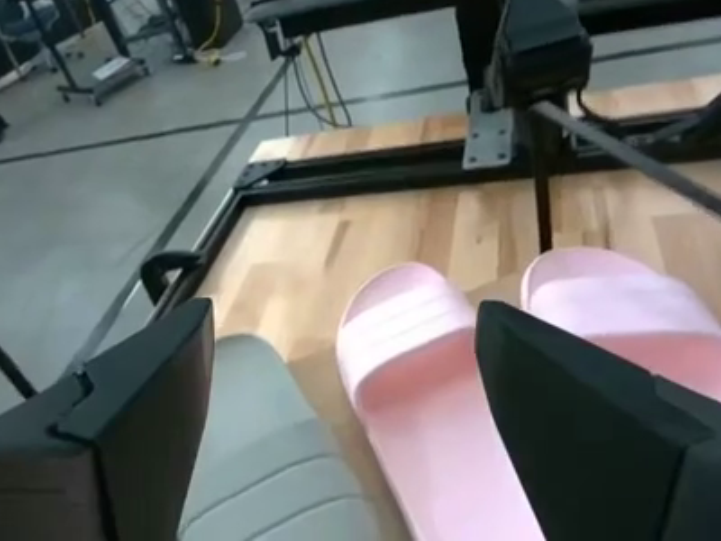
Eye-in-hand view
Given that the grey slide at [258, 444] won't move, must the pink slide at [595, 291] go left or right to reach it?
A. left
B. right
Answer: A
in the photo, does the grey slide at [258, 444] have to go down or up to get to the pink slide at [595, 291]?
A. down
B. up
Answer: B
